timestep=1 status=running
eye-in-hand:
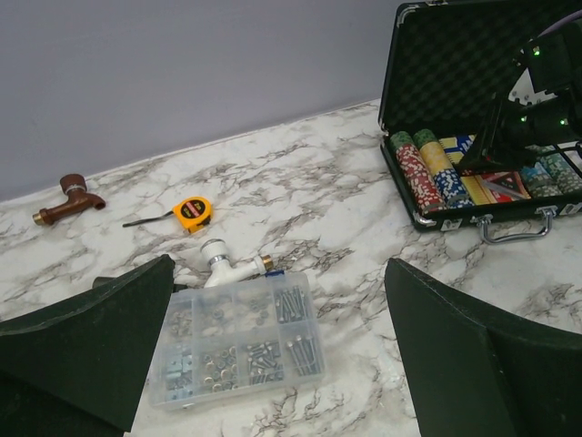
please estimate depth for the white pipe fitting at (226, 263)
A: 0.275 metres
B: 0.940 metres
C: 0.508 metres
C
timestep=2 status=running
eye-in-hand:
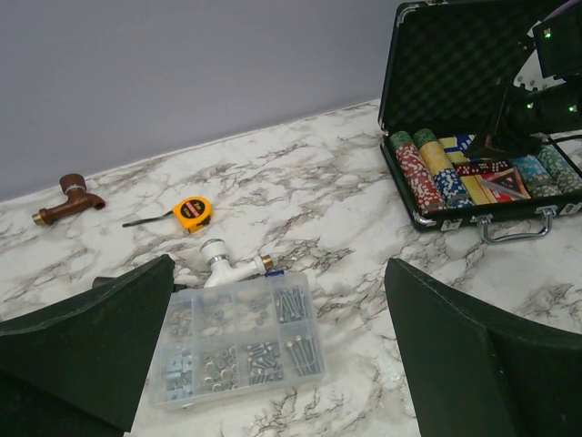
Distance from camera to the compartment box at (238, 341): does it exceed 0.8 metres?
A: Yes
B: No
B
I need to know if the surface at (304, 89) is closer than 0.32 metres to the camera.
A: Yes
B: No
B
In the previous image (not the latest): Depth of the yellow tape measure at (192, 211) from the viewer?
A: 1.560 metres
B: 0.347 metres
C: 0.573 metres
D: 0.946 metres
C
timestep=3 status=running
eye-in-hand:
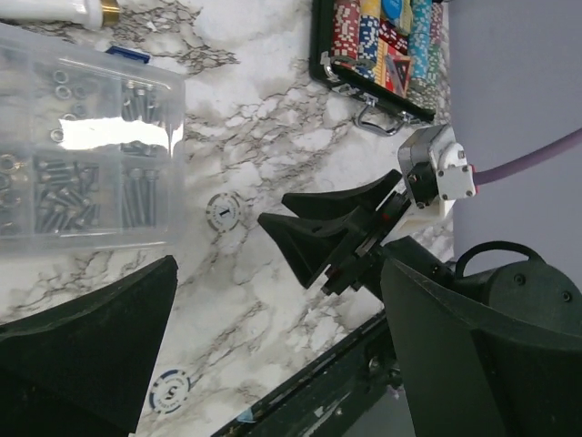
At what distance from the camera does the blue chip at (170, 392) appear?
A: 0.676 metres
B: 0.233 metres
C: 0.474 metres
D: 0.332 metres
D
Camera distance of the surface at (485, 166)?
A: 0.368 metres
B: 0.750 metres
B
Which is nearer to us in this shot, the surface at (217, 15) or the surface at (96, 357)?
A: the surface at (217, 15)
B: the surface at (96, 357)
B
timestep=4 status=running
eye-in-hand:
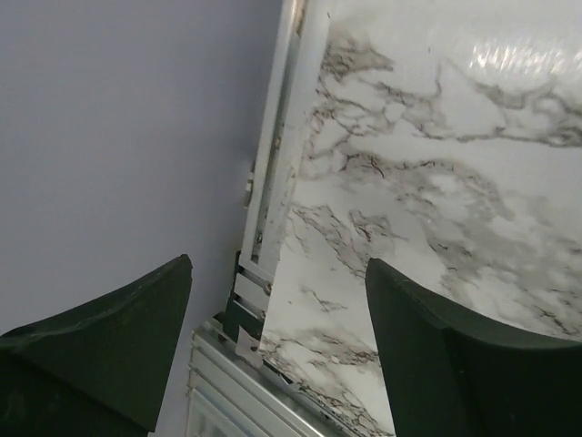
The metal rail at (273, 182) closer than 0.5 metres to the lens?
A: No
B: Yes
B
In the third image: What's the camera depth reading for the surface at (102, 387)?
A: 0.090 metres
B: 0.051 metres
A
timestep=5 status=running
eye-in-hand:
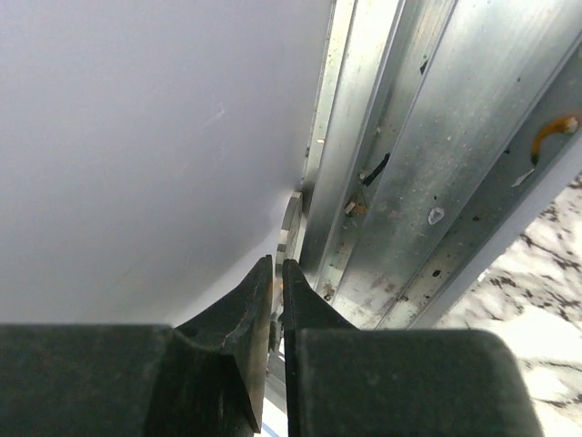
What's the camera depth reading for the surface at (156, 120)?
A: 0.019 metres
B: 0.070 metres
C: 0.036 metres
B
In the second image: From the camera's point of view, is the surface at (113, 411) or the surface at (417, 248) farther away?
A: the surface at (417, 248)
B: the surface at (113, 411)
A
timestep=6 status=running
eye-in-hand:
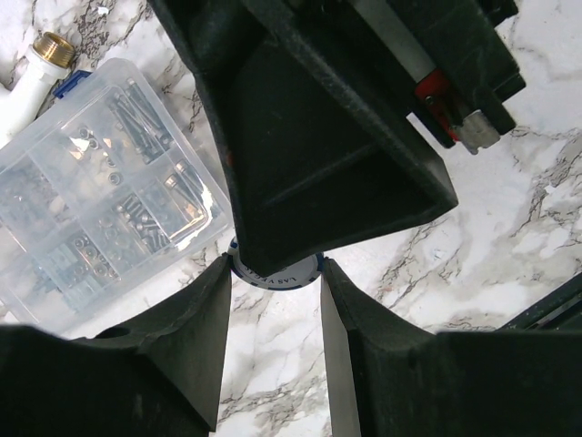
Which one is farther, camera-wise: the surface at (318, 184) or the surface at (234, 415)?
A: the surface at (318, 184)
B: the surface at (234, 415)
B
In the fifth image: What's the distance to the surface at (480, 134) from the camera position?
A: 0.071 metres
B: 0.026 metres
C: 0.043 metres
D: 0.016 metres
A
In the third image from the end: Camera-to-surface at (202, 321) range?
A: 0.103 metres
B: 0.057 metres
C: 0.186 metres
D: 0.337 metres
D
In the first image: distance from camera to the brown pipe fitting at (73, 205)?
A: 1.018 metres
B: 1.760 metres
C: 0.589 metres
C
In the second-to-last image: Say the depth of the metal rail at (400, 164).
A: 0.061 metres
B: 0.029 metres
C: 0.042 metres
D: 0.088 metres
D
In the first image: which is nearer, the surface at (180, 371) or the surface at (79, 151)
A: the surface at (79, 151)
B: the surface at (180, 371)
B
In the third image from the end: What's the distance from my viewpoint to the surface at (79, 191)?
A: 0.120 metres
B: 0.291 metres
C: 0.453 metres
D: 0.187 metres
D
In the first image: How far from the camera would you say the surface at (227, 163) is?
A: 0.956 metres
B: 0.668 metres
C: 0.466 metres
B
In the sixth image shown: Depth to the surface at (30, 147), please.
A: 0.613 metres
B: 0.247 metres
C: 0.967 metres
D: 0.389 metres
B
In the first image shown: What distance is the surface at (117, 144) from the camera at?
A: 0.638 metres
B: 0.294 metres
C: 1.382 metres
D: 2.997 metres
A
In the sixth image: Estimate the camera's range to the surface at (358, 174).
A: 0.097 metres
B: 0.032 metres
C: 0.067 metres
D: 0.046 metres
A
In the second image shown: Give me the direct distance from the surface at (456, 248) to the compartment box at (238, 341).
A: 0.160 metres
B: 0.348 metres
B
